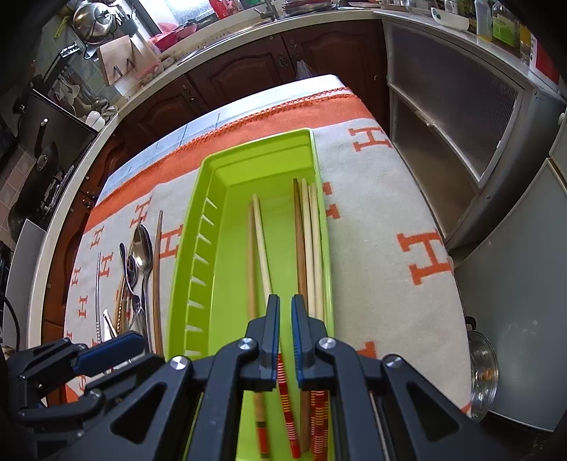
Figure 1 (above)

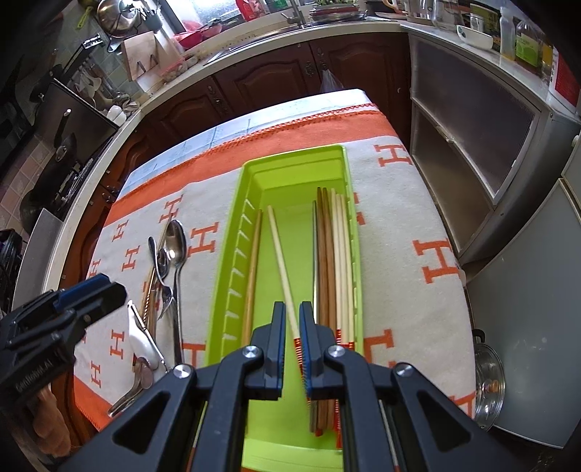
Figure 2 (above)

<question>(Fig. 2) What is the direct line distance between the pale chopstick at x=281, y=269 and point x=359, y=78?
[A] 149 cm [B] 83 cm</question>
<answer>B</answer>
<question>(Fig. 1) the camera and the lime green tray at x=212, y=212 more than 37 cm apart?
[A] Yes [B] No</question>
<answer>B</answer>
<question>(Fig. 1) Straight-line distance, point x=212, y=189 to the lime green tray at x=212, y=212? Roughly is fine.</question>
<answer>3 cm</answer>
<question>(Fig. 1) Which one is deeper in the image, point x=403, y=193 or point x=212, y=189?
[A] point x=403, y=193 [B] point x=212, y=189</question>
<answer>B</answer>
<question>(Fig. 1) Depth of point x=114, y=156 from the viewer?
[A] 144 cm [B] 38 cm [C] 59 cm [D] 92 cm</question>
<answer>C</answer>
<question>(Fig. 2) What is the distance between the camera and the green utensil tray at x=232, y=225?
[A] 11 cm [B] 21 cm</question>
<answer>B</answer>
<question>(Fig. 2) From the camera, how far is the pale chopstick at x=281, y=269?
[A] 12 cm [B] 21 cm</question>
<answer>B</answer>
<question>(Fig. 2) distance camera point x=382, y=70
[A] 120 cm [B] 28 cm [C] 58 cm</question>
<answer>C</answer>
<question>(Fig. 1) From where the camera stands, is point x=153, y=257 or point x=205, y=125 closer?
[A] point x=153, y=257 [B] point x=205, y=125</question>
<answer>A</answer>
